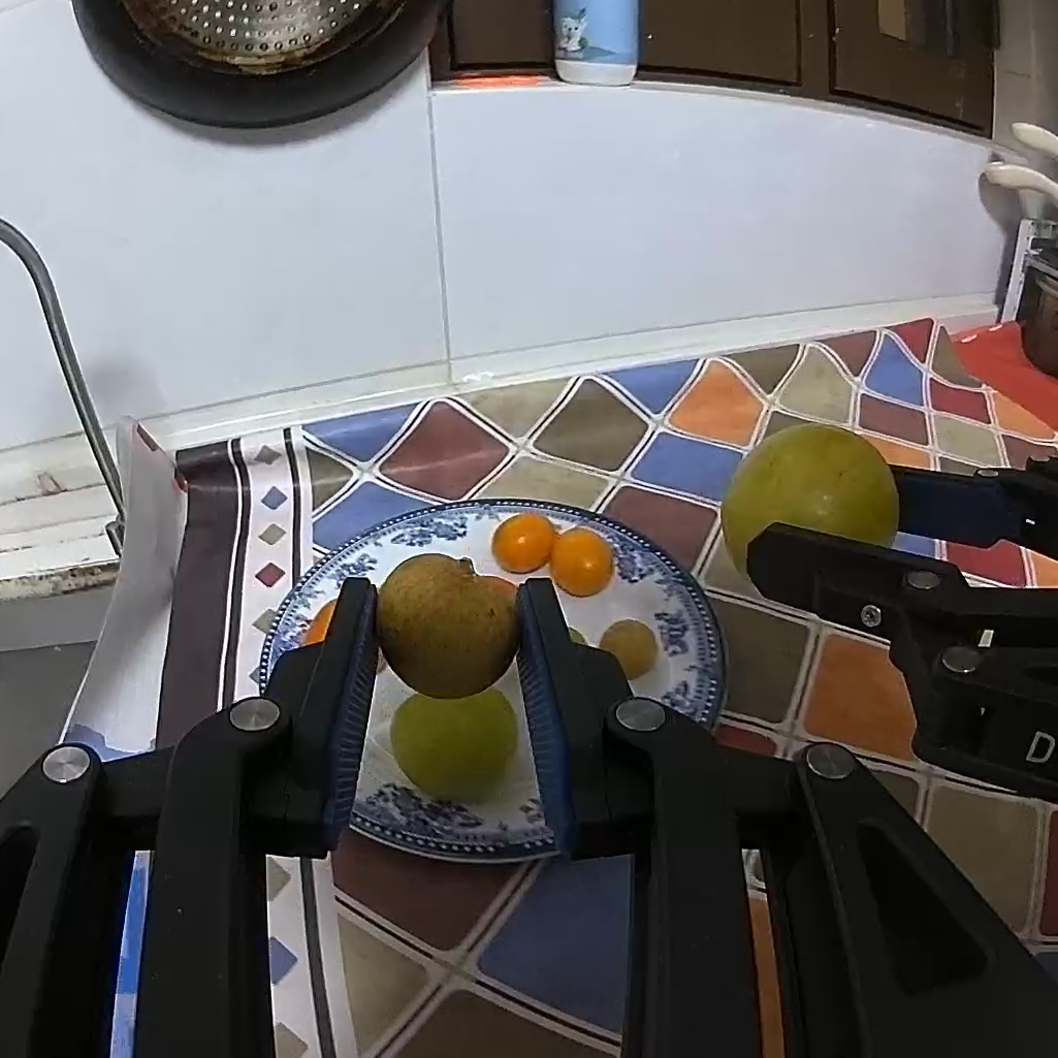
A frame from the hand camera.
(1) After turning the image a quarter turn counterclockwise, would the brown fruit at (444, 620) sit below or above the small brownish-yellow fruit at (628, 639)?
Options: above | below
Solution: below
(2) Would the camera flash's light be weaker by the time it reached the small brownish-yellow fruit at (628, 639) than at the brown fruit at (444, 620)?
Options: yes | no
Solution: yes
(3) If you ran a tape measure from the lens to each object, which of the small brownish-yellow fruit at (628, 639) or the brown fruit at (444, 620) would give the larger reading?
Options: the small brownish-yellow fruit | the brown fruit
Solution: the small brownish-yellow fruit
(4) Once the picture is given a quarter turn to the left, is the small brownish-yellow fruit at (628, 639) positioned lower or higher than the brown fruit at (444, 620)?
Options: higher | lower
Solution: higher
